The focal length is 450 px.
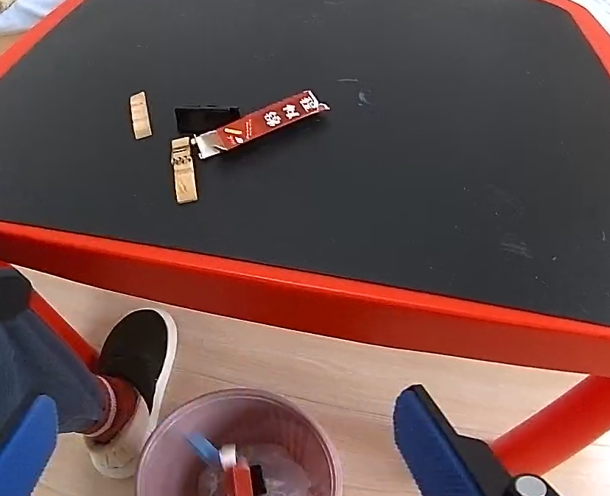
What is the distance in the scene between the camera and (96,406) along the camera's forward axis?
45.2 cm

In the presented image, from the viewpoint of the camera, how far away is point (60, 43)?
426 millimetres

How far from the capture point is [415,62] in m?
0.35

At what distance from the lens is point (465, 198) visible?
261 millimetres

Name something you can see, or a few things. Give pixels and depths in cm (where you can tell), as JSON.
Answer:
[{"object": "pink bin", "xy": [239, 485]}, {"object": "red-edged table", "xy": [370, 282], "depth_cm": 22.8}]

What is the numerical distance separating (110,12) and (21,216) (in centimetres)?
33.7

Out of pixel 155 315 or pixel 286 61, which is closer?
pixel 286 61

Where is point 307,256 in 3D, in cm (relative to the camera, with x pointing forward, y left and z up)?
(23.8, -0.1, -0.5)

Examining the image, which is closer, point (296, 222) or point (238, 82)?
point (296, 222)

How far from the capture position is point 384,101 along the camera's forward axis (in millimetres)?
320

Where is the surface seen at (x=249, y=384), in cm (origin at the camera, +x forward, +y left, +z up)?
(67.4, 8.2, -20.9)

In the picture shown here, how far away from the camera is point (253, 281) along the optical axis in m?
0.23

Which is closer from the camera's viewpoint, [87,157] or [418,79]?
[87,157]

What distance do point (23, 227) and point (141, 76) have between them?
0.578ft

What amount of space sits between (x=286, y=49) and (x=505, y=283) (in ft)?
0.88

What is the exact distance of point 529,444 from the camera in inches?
17.56

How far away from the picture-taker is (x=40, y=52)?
41.9 cm

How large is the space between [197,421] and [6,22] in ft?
2.67
